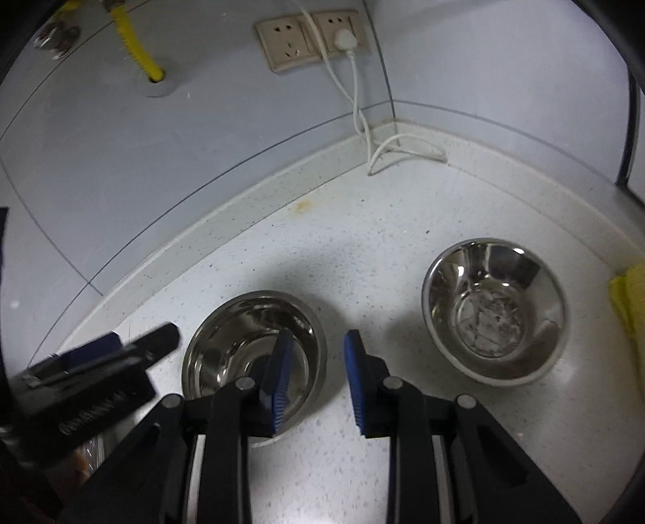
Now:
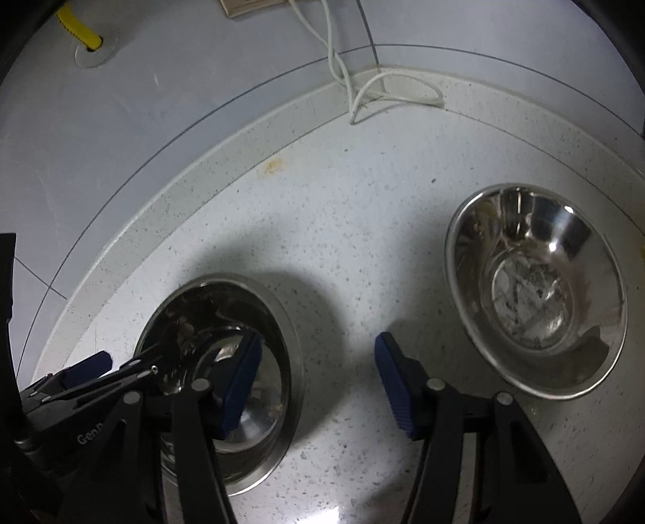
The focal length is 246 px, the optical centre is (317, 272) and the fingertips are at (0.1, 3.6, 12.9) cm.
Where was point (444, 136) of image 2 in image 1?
[443, 191]
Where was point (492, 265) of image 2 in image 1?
[461, 297]
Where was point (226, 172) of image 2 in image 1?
[263, 207]
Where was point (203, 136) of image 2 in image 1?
[246, 174]
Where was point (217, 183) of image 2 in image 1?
[255, 215]
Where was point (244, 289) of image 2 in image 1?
[290, 304]
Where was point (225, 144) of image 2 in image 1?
[264, 183]
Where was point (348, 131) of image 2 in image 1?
[366, 182]
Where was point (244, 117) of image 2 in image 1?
[282, 161]
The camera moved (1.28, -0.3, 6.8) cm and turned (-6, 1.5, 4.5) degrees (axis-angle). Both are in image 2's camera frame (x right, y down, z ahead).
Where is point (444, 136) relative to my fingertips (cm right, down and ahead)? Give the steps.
Same point in image 1: (443, 191)
Lens distortion: too large to triangulate
Depth by eye ≈ 21.5 cm
Right of the camera ≈ 14.0 cm
Down from the camera ≈ -15.0 cm
Offset = (right, down, depth) − fingertips = (14.0, -15.0, 21.5) − (0.1, 3.6, 12.9) = (13.9, -18.6, 8.6) cm
Between the fingers? no
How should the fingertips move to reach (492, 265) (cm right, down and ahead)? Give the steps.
Same point in image 1: (461, 297)
Lens distortion: too large to triangulate
Depth by eye ≈ 12.4 cm
Right of the camera ≈ 10.8 cm
Down from the camera ≈ -0.5 cm
Offset = (right, down, depth) − fingertips = (10.8, -0.5, 12.4) − (0.1, 3.6, 12.9) = (10.7, -4.1, -0.5) cm
Between the fingers? no
